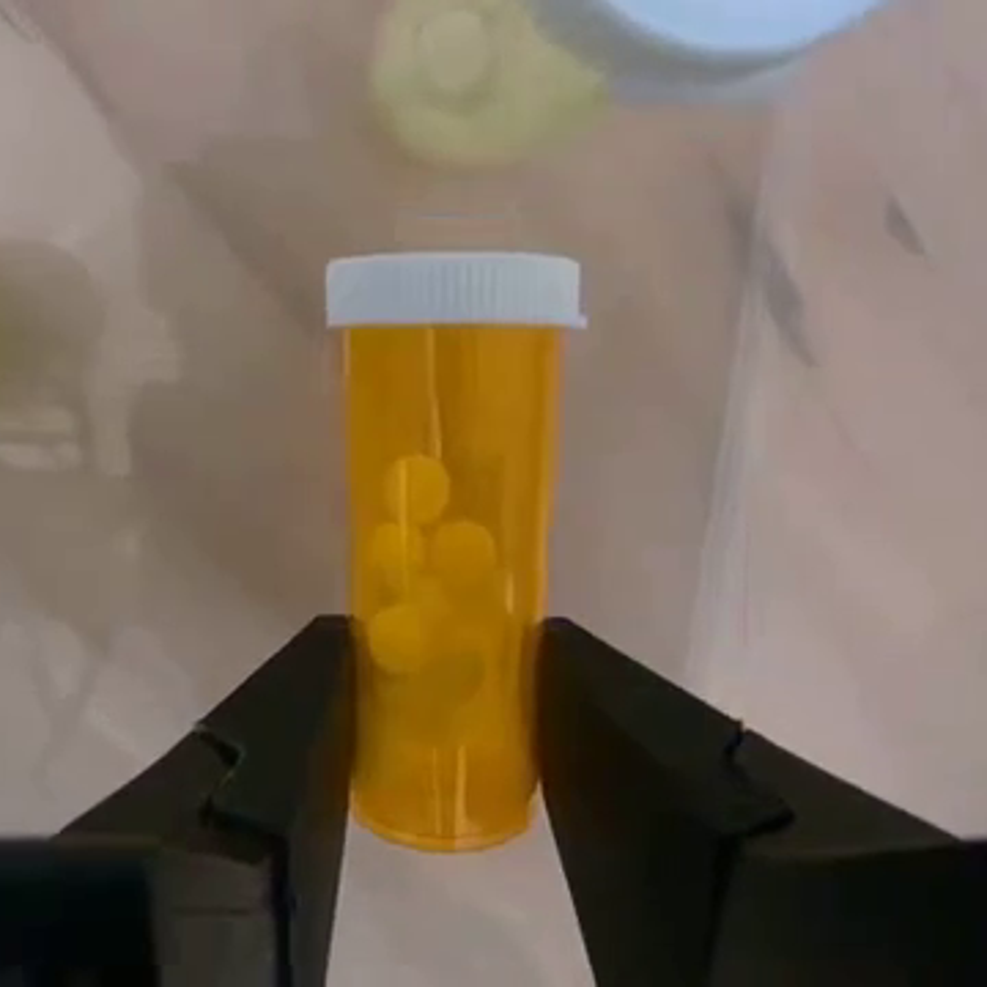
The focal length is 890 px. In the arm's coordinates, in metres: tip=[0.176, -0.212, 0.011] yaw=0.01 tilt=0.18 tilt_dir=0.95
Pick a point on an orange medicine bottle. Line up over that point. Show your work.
Orange medicine bottle: pixel (448, 552)
Going straight down, the gripper lands at: (452, 647)
Offset right in the picture ~ -0.004 m
Offset up in the picture ~ 0.016 m
Picture right, in the arm's axes = (cos(yaw), sin(yaw)) = (cos(0.01), sin(0.01)) = (1.000, 0.010)
Picture up, in the arm's axes = (-sin(yaw), cos(yaw)) = (-0.010, 1.000)
Move = offset right * picture right + offset up * picture up = -0.004 * (1.000, 0.010) + 0.016 * (-0.010, 1.000) = (-0.004, 0.016) m
New position = tip + move = (0.176, -0.212) + (-0.004, 0.016) = (0.172, -0.196) m
Length of the move = sqrt((-0.004)**2 + 0.016**2) = 0.016 m
Lined up before moving (within 0.02 m)? 0.016 < 0.02, so yes
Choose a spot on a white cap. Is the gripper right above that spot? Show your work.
White cap: pixel (453, 286)
Going straight down, the gripper lands at: (452, 647)
Offset right in the picture ~ -0.005 m
Offset up in the picture ~ 0.043 m
Picture right, in the arm's axes = (cos(yaw), sin(yaw)) = (cos(0.01), sin(0.01)) = (1.000, 0.010)
Picture up, in the arm's axes = (-sin(yaw), cos(yaw)) = (-0.010, 1.000)
Move = offset right * picture right + offset up * picture up = -0.005 * (1.000, 0.010) + 0.043 * (-0.010, 1.000) = (-0.005, 0.043) m
New position = tip + move = (0.176, -0.212) + (-0.005, 0.043) = (0.171, -0.169) m
Length of the move = sqrt((-0.005)**2 + 0.043**2) = 0.043 m
Lined up (within 0.02 m)? 0.043 >= 0.02, so no
